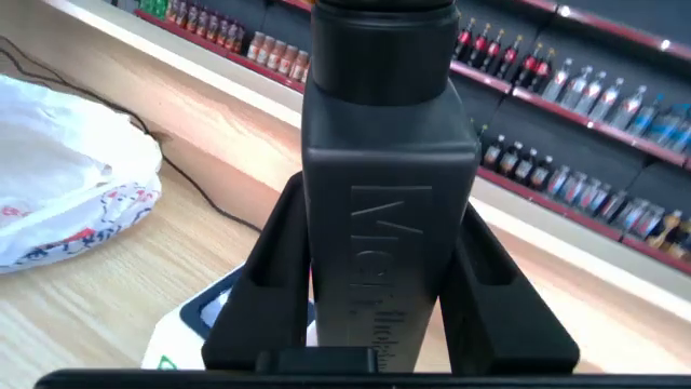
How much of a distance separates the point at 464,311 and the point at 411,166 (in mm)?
37

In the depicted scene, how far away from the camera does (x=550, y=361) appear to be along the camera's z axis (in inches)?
2.48

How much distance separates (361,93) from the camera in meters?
0.072

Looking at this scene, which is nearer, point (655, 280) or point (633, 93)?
point (655, 280)

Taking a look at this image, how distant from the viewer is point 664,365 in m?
0.475

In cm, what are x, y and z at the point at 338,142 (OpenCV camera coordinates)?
(-0.1, -1.0, 6.7)

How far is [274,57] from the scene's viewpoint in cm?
203.4

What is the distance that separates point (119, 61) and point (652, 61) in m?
2.056

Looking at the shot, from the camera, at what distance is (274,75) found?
2.024 meters

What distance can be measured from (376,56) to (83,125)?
1.717ft

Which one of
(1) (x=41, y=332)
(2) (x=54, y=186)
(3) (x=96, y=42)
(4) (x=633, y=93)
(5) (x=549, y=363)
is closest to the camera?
(5) (x=549, y=363)

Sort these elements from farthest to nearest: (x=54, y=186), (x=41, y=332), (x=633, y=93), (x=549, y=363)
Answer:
(x=633, y=93) > (x=54, y=186) > (x=41, y=332) > (x=549, y=363)

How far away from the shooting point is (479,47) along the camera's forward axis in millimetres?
1728

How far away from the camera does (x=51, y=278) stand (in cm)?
30.3

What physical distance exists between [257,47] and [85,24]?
142.2 centimetres

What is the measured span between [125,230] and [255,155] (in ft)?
0.906

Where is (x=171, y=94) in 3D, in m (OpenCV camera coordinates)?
(-0.327, -0.192, 0.671)

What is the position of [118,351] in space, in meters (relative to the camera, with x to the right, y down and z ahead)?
(-0.170, 0.118, 0.267)

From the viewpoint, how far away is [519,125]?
1.834 meters

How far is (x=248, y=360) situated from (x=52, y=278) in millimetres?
335

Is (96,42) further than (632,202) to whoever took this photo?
No

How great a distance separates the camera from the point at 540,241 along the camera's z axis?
18.46 inches

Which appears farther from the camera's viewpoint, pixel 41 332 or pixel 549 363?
pixel 41 332
